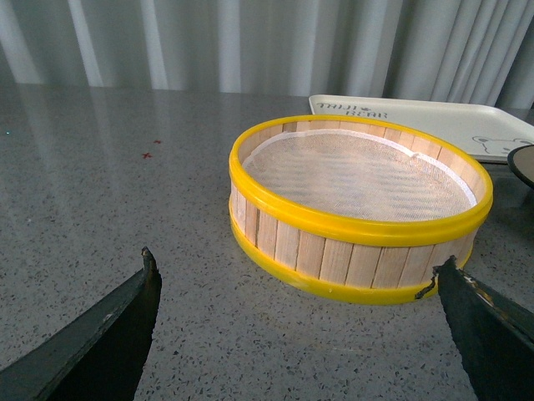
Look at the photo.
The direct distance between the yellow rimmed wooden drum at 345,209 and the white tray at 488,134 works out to 18.0 inches.
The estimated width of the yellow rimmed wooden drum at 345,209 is 7.3 inches.
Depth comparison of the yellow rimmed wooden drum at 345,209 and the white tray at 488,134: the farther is the white tray.
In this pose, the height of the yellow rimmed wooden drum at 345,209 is 2.6 inches.
